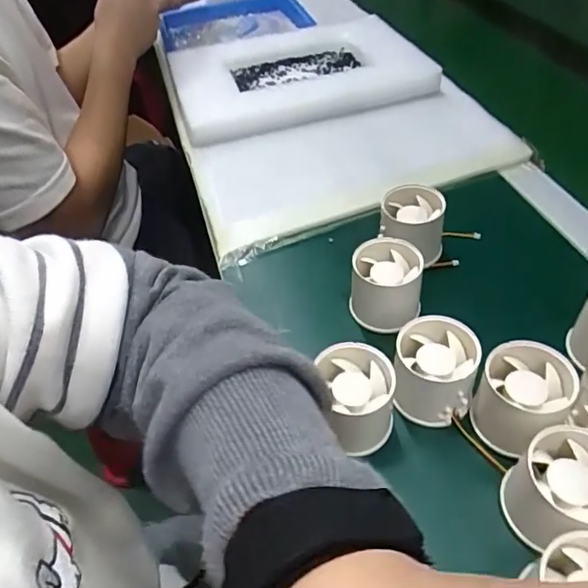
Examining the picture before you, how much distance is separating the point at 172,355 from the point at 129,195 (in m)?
0.71

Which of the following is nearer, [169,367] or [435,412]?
[169,367]

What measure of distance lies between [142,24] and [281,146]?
0.897 feet

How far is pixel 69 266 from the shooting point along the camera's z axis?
24.6 cm

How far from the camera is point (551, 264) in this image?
0.53 m

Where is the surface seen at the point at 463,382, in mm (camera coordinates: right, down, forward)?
(102, 53, 316)

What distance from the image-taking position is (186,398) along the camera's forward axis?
0.679ft

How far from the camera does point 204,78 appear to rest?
2.205ft

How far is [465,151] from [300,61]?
0.25 m

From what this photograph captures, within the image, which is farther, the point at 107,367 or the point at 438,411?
the point at 438,411

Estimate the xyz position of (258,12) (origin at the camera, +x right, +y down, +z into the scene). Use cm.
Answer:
(-5.7, -44.8, 82.5)

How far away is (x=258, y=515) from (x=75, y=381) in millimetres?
128

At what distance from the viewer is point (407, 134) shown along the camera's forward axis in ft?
2.07

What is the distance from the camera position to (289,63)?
672 mm

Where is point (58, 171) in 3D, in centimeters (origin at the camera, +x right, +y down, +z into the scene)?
(-27.6, -14.3, 61.0)

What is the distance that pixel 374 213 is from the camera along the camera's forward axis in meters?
0.48

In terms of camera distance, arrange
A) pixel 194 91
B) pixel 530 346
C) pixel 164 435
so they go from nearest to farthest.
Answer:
pixel 164 435
pixel 530 346
pixel 194 91

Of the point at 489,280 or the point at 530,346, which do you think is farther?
the point at 489,280

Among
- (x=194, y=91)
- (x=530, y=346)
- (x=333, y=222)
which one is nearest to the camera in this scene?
(x=530, y=346)

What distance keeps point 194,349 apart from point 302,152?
1.454 feet

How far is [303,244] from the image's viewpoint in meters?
0.48

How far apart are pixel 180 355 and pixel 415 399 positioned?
0.563 ft

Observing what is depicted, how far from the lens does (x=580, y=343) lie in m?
0.35
